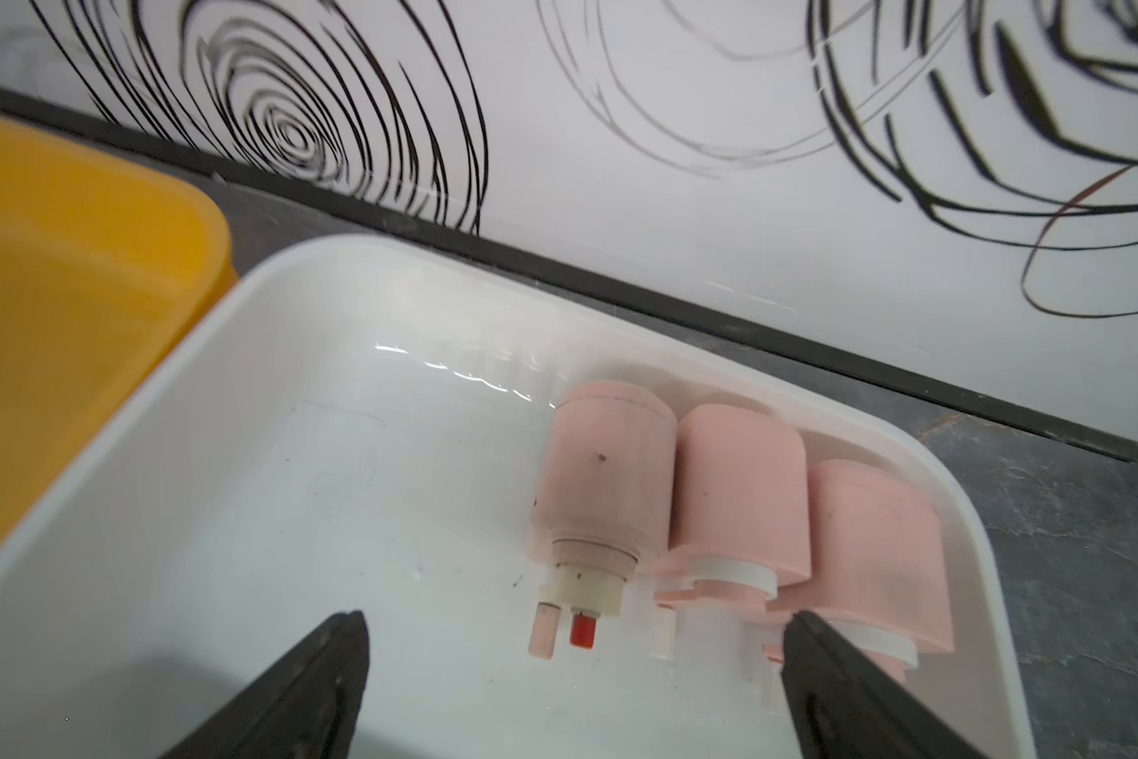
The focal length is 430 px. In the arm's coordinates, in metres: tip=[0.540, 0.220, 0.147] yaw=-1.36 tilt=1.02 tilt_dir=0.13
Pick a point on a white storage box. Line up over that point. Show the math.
White storage box: at (301, 504)
Spot straight below the gripper: (541, 652)
Offset right in the picture ≈ -0.124 m
Offset up in the picture ≈ 0.058 m
Picture right, in the arm's axes = (cos(yaw), sin(yaw)) = (cos(-1.36), sin(-1.36)) = (0.209, -0.978)
Picture up, in the arm's axes = (-sin(yaw), cos(yaw)) = (0.978, 0.209)
Move = offset right × picture right + offset up × picture up = -0.124 × (0.209, -0.978) + 0.058 × (0.978, 0.209) = (0.031, 0.133) m
Goal = tip + move = (0.540, 0.220) + (0.031, 0.133) = (0.571, 0.353) m
Length of the move = √(0.031² + 0.133²) = 0.137 m
Lined up already (within 0.02 m)? 0.137 ≥ 0.02, so no
